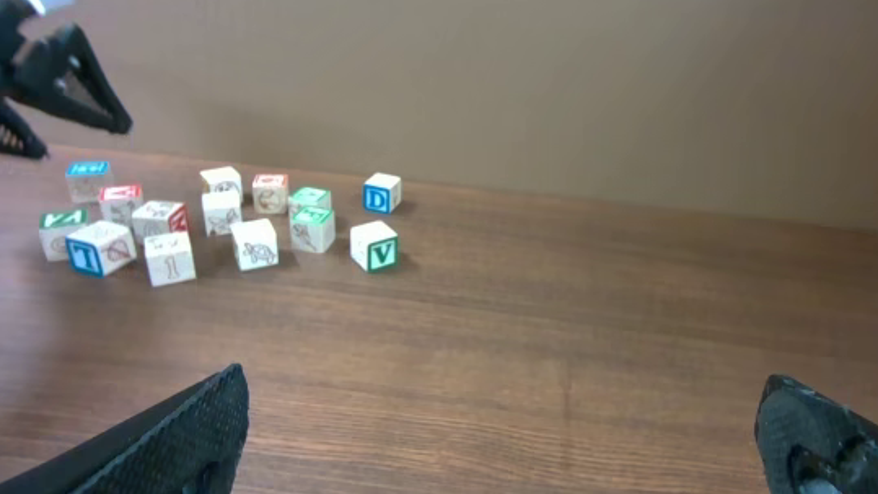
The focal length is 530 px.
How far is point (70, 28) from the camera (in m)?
0.35
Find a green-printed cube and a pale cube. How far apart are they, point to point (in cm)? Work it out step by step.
Green-printed cube: at (61, 222), depth ≈ 40.9 cm
Pale cube: at (166, 248), depth ≈ 39.6 cm
Offset in the image plane ≈ 9.4 cm
Depth offset = 40.9 − 39.6 = 1.3 cm
Straight-line distance = √(offset in the image plane² + depth offset²) = √(9.4² + 1.3²) = 9.5 cm
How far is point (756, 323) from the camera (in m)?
0.45
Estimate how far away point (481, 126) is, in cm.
60.3
